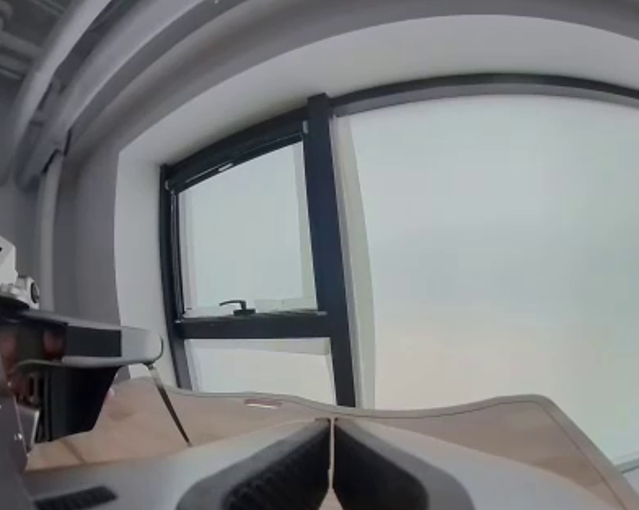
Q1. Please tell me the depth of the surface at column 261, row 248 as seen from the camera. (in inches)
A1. 42.3 inches

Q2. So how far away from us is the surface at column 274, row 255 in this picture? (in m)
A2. 1.051 meters

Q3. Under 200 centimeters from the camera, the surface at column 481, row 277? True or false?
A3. true

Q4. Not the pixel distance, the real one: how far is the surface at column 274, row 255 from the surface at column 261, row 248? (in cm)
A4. 7.2 centimeters

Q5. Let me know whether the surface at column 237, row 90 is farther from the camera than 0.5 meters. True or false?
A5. true

